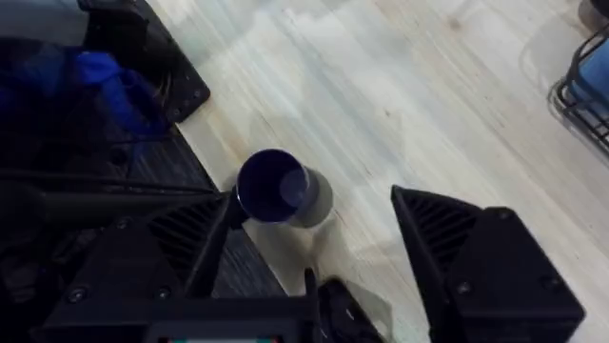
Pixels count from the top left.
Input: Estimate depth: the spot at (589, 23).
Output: roughly 379 millimetres
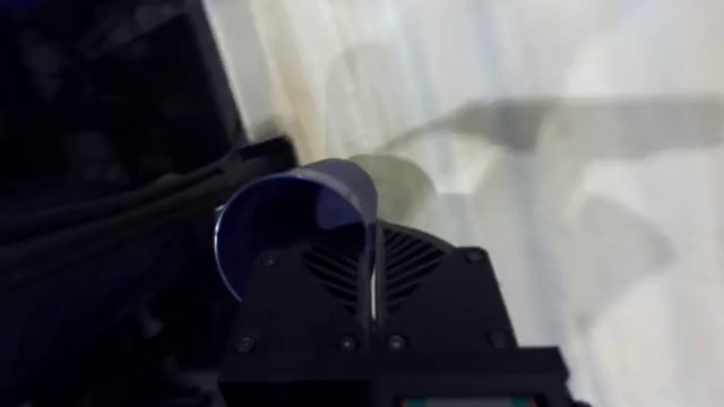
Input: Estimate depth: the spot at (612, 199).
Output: roughly 270 millimetres
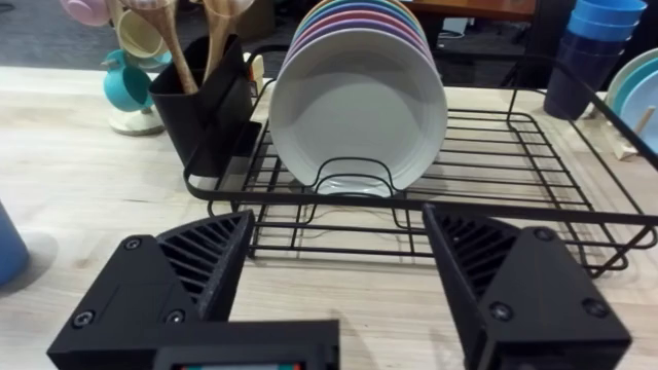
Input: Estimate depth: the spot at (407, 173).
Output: roughly 396 millimetres
